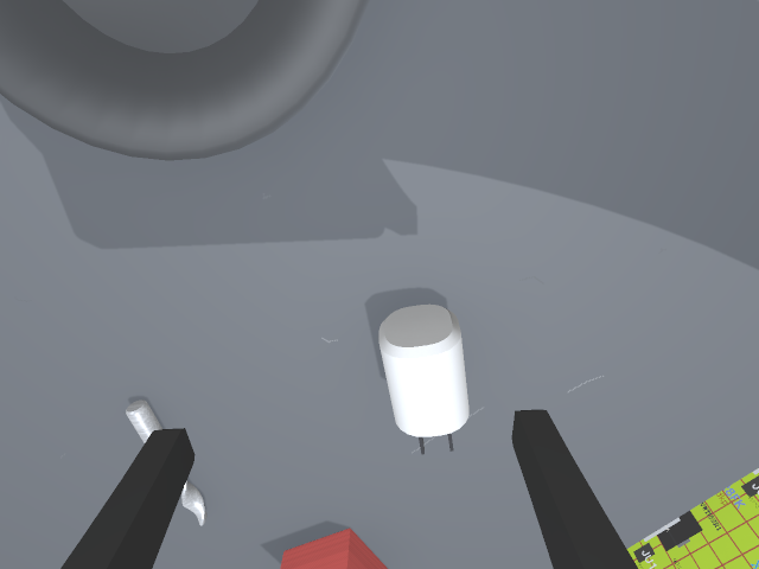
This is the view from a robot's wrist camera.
Of the drill bit and the plug, the one closer to the gripper's fingertips is the plug.
Relative to the end effector, point x=710, y=406 falls on the right.
Point x=710, y=406 lies ahead of the gripper tips, along the gripper axis, by 8.3 centimetres.
